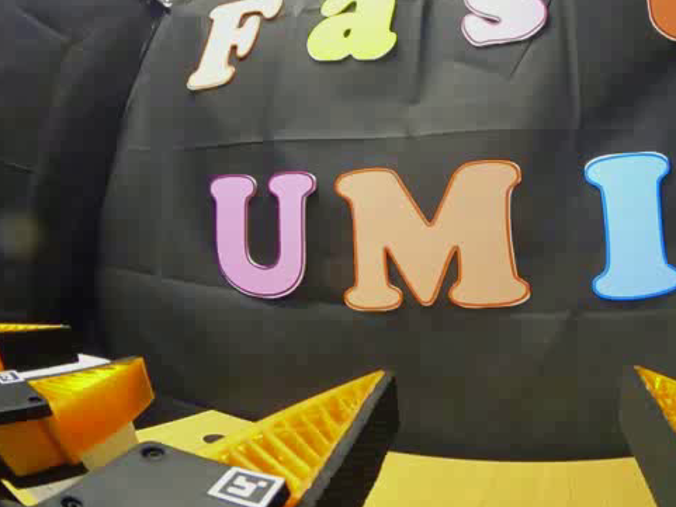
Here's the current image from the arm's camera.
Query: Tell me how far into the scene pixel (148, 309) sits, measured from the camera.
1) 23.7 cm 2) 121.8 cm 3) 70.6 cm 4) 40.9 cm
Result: 2) 121.8 cm
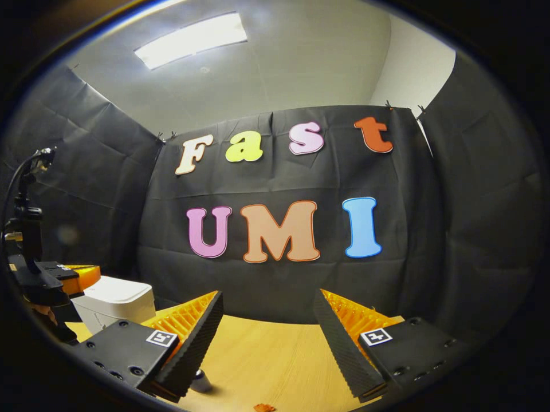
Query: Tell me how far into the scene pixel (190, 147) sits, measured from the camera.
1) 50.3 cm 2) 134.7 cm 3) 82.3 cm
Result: 2) 134.7 cm
